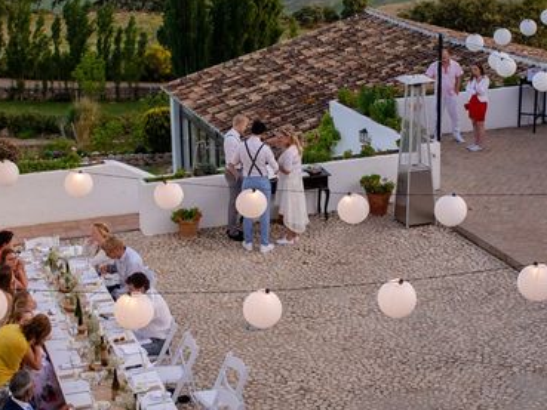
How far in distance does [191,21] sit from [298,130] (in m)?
16.6

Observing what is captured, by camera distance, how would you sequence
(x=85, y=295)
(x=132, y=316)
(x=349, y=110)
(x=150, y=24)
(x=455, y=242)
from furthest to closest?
(x=150, y=24)
(x=349, y=110)
(x=455, y=242)
(x=85, y=295)
(x=132, y=316)

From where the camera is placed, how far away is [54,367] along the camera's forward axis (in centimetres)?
944

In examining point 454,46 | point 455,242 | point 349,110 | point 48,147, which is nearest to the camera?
point 455,242

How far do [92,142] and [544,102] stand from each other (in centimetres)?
1659

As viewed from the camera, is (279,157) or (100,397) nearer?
(100,397)

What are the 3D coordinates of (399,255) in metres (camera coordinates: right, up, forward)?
(1.69, -0.67, 13.87)

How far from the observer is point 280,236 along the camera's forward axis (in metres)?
14.6

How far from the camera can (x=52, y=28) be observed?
1541 inches

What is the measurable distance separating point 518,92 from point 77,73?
20.9m

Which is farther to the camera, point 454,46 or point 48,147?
point 48,147

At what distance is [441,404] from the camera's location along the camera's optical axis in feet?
33.0

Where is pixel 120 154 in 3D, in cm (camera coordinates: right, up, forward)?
(-442, 146, 3025)

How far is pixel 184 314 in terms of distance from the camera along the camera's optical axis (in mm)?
12336

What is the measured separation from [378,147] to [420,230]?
2.36 meters

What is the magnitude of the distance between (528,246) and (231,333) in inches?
174

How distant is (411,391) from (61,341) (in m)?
3.46

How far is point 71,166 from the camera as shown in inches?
621

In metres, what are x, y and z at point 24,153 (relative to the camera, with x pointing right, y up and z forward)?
(-6.99, 1.46, 29.42)

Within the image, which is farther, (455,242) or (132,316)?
(455,242)

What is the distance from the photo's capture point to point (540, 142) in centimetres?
1819

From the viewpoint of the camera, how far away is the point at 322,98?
20363 millimetres

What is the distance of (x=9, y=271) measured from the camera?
10.8 m
